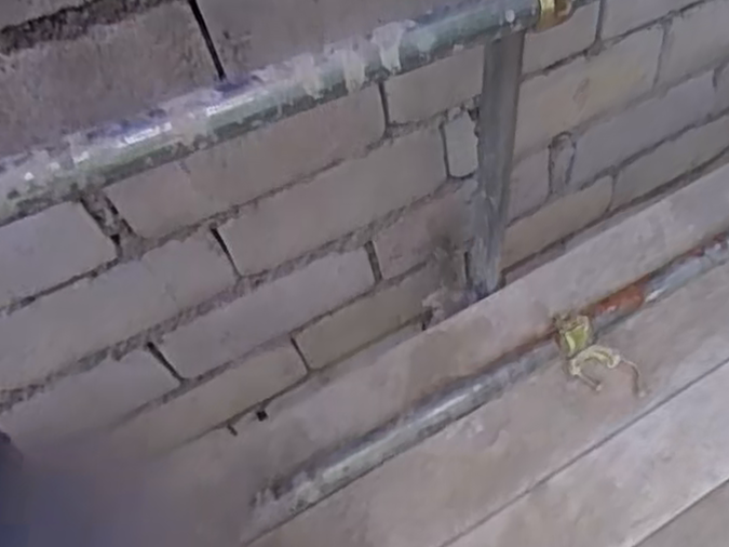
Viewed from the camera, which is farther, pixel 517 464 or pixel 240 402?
pixel 240 402

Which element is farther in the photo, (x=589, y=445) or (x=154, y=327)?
(x=154, y=327)

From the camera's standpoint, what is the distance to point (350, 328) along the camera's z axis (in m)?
1.812

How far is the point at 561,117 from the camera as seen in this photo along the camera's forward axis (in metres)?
1.493

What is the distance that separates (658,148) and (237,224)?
100.5 centimetres

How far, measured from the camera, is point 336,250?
1.526 metres

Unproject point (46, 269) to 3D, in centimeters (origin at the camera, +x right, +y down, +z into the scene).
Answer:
(-43.2, -1.1, 124.2)

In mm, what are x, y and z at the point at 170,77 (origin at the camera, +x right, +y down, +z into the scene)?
(-232, -244, 1033)

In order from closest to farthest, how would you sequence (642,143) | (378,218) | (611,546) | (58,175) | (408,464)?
(58,175) < (611,546) < (408,464) < (378,218) < (642,143)

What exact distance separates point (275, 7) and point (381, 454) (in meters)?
0.666

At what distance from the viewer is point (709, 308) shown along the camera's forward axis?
1309 mm

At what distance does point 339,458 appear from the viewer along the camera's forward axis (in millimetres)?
1233

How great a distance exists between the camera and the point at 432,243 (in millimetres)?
1635

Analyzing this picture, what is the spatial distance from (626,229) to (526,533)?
0.562 metres

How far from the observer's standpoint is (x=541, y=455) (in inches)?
49.25

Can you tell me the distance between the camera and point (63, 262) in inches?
49.05

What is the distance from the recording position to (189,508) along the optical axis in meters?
1.332

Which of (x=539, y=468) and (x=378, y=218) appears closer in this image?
(x=539, y=468)

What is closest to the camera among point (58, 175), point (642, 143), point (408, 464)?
point (58, 175)

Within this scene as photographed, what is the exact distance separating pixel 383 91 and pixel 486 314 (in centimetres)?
41.5

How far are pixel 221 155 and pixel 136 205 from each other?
14.0 cm

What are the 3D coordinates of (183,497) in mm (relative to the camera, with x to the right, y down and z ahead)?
(-266, 343, 1352)

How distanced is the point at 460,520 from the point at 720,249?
62.3cm
